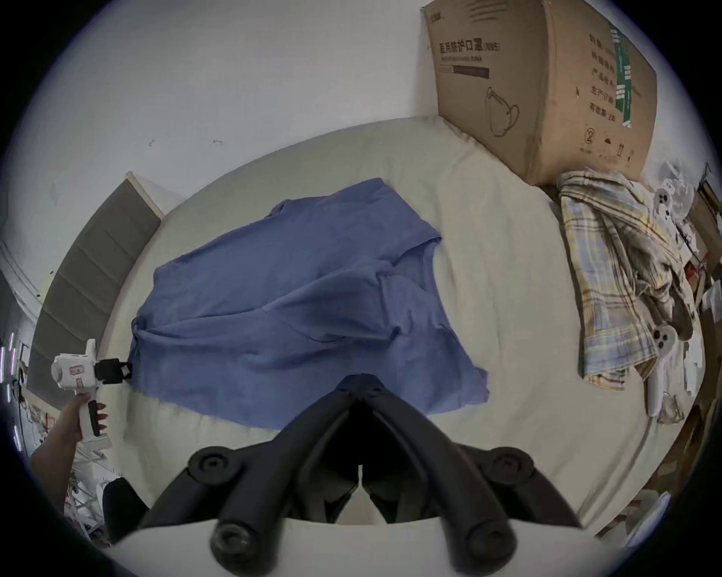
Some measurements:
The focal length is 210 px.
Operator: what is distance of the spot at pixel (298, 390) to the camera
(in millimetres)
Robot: 194 millimetres.
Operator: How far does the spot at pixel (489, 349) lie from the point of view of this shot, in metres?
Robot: 0.183 metres.
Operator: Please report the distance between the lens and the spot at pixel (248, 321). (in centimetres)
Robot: 25.8 centimetres.
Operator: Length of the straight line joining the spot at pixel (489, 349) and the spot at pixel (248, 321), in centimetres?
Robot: 28.9 centimetres.
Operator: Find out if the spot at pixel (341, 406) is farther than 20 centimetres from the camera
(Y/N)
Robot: N.
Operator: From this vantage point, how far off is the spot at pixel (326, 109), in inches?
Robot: 24.6 inches.
